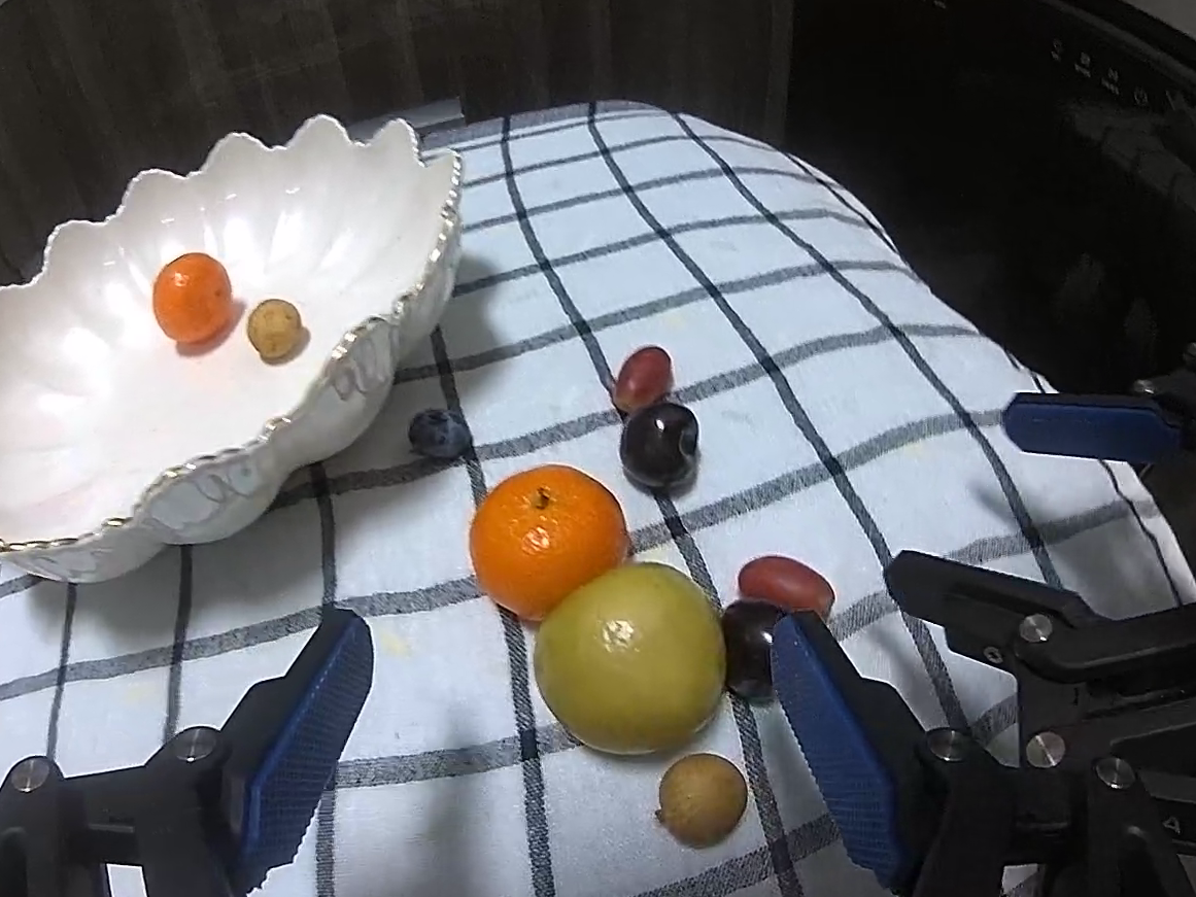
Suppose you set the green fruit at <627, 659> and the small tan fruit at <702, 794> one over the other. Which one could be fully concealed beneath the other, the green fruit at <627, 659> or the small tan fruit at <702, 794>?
the small tan fruit
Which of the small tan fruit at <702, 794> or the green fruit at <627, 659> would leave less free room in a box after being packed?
the green fruit
